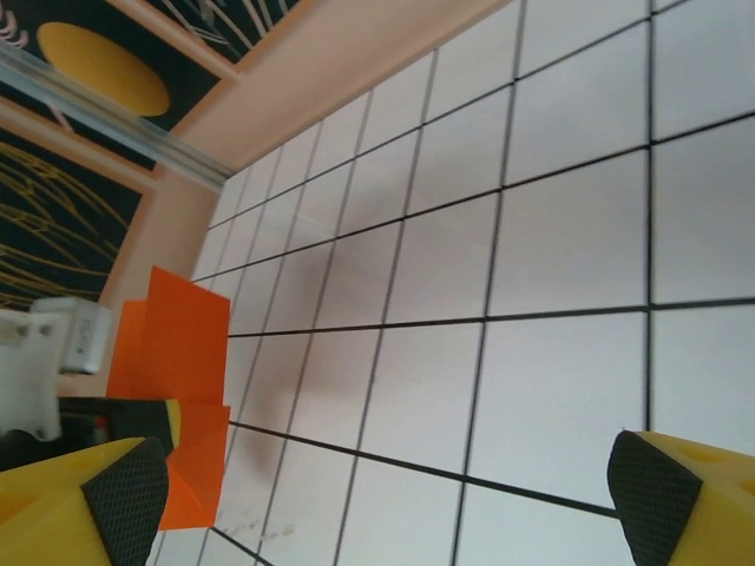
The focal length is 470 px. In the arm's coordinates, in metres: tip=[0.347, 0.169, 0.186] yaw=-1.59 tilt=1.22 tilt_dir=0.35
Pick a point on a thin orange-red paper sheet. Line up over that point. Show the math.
Thin orange-red paper sheet: at (169, 356)
Spot straight below the gripper: (679, 532)
Offset right in the picture ≈ -0.283 m
Offset up in the picture ≈ 0.141 m
Picture right, in the arm's axes = (cos(yaw), sin(yaw)) = (cos(-1.59), sin(-1.59)) = (-0.019, -1.000)
Picture up, in the arm's axes = (-sin(yaw), cos(yaw)) = (1.000, -0.019)
Move = offset right × picture right + offset up × picture up = -0.283 × (-0.019, -1.000) + 0.141 × (1.000, -0.019) = (0.146, 0.280) m
New position = tip + move = (0.347, 0.169) + (0.146, 0.280) = (0.493, 0.449) m
Length of the move = √(0.146² + 0.280²) = 0.316 m
Lined up already (within 0.02 m)? 0.316 ≥ 0.02, so no
